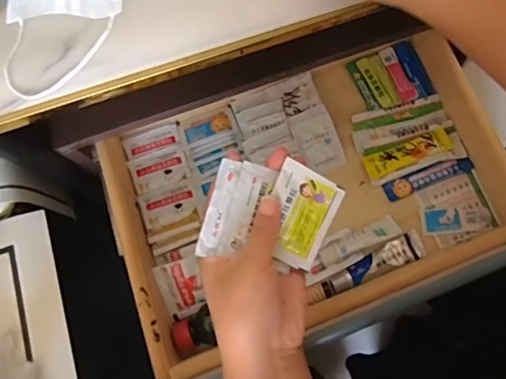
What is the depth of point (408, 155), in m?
0.559
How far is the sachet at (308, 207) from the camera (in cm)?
33.9
